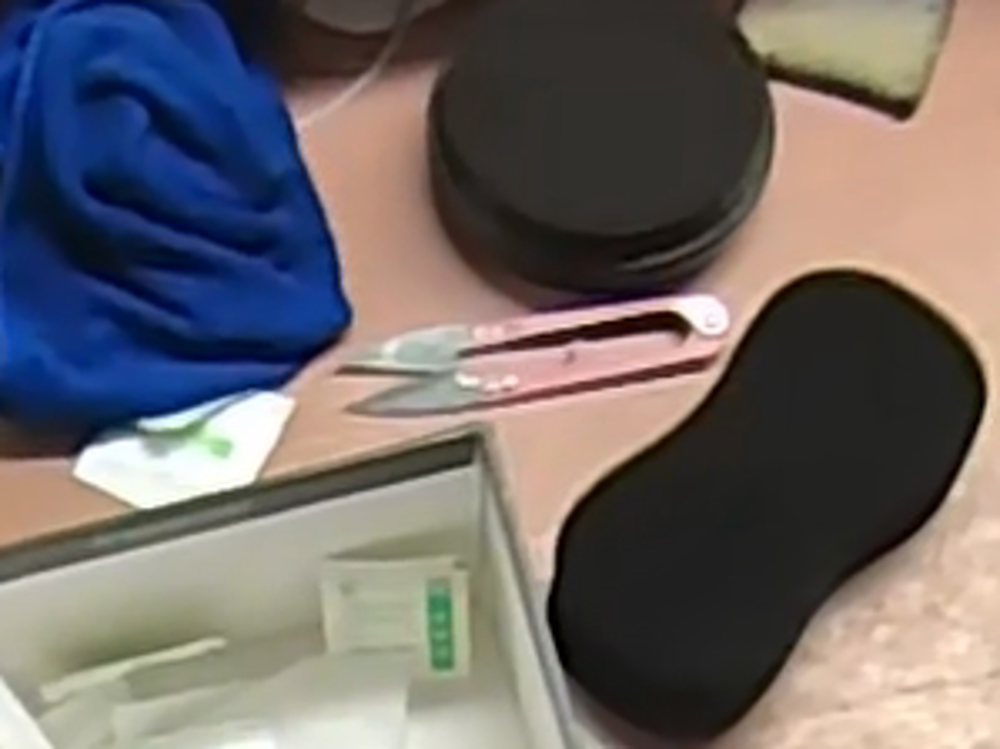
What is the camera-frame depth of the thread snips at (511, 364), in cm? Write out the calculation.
Edge pixels: (340, 377), (732, 323)
Physical size parallel to the image plane: about 10.8 cm
Size in the image = sqrt((732 - 340)^2 + (377 - 323)^2) = 396 px
Focal length: about 2120 px
Distance = focal length * physical size / size in the image = 2120 * 10.8 / 396 = 57.8 cm
